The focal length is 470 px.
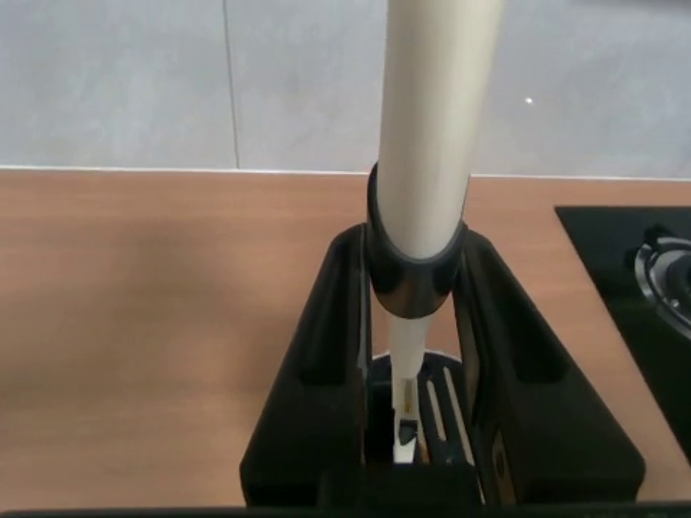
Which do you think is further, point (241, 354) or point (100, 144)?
point (100, 144)

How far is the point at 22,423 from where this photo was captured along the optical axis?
432 mm

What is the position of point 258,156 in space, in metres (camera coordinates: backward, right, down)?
(-0.703, -0.128, -0.154)

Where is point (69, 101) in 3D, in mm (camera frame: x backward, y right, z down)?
(-618, -353, -203)

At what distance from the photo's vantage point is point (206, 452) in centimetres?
43.9

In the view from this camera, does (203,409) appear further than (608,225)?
No

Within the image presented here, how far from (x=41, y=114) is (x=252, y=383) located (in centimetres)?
46.1

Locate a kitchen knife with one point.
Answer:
[434,115]

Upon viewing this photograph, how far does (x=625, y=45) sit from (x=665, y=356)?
422 millimetres

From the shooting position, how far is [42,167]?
616mm

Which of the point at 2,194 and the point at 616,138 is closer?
the point at 2,194

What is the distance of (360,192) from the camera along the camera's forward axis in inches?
26.40

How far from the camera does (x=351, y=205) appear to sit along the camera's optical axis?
0.655 meters

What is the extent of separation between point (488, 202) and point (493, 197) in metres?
0.013

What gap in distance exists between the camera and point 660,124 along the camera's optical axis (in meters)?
0.714

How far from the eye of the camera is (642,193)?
78.5cm

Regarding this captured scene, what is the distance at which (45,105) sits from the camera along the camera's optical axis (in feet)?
2.033

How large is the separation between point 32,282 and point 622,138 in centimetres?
85.2
